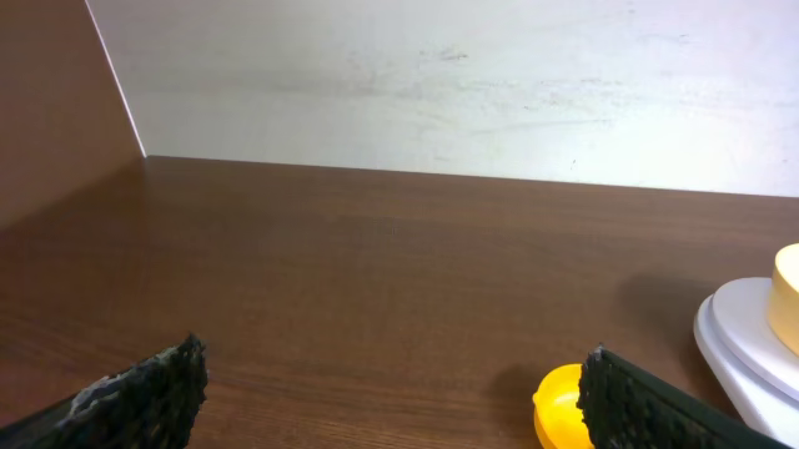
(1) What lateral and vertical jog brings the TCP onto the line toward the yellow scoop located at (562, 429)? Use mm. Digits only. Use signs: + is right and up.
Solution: [+102, -153]
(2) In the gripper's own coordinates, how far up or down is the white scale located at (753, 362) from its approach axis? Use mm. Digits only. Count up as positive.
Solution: -127
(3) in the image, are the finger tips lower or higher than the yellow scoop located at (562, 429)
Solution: higher
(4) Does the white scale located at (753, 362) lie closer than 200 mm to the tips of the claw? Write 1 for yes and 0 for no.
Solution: 0
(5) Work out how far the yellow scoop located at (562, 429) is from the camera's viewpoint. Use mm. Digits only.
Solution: 251
